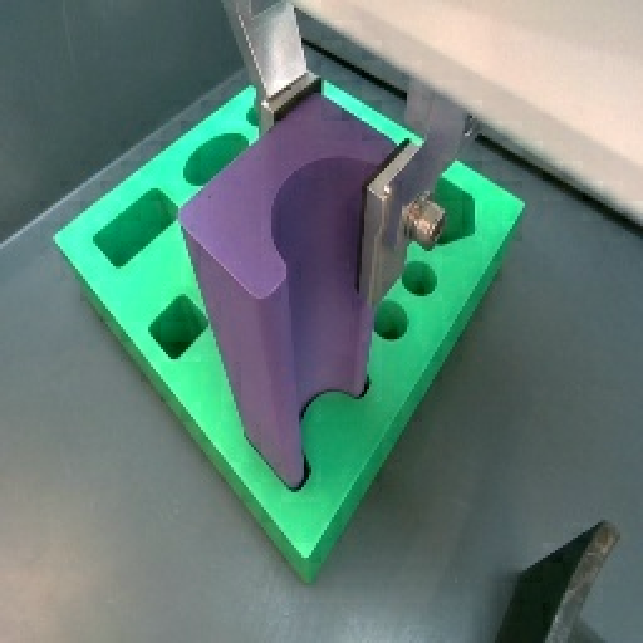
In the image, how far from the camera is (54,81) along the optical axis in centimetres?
32.1

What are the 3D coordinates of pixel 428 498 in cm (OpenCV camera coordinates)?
(6.6, 7.7, 22.7)

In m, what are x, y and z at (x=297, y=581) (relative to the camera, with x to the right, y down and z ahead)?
(-0.009, 0.104, 0.208)

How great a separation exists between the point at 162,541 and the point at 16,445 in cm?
11.1

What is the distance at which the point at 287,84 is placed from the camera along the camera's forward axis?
125 mm

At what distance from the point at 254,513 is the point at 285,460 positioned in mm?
59

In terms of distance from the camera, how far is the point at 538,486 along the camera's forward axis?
23.0 cm

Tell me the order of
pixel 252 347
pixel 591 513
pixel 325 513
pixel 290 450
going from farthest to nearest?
pixel 591 513, pixel 325 513, pixel 290 450, pixel 252 347

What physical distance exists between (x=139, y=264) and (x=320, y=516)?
16.0 cm

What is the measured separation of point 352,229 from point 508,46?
70mm

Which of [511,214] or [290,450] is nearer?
[290,450]

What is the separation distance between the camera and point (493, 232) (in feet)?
0.834

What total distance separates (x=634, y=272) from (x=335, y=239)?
0.974 ft

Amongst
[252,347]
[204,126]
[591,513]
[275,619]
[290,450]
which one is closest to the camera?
[252,347]

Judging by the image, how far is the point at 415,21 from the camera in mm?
74

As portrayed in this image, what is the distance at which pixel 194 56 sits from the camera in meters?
0.402

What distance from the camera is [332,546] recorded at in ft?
0.677

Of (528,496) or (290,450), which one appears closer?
(290,450)

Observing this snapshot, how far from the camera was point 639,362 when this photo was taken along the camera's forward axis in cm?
26.7

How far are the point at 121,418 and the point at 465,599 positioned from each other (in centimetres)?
21.9

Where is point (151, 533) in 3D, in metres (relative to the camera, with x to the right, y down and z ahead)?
(-0.091, 0.090, 0.219)

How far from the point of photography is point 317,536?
171 millimetres

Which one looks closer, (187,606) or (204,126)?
(187,606)
